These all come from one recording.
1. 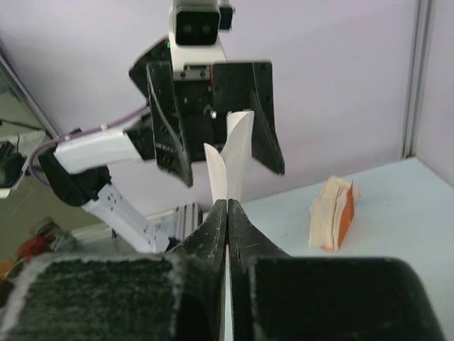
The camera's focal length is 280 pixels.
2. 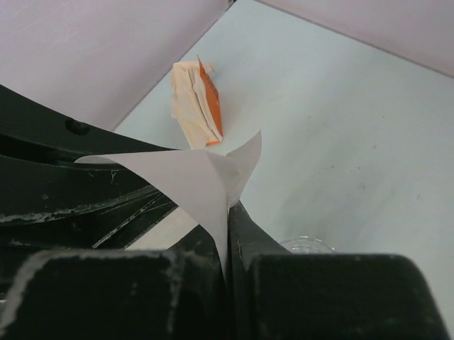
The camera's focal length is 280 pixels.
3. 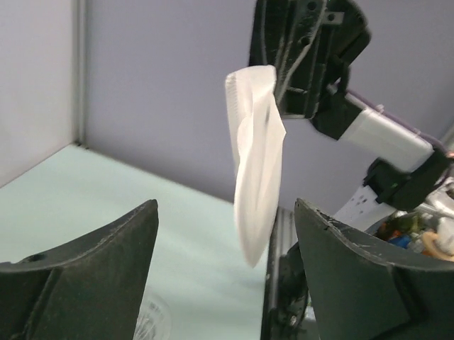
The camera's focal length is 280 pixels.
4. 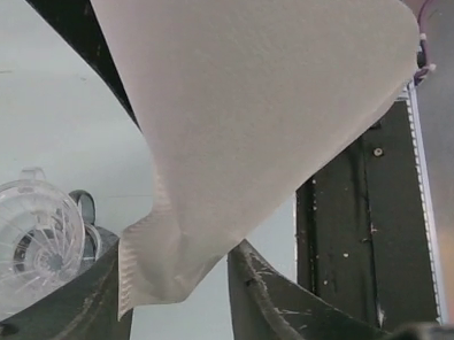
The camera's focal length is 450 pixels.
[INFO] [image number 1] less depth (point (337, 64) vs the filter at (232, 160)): The filter at (232, 160).
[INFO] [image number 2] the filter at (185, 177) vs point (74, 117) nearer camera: The filter at (185, 177).
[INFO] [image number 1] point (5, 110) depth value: 73.4 centimeters.
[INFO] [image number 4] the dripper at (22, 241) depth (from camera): 38.3 centimeters.
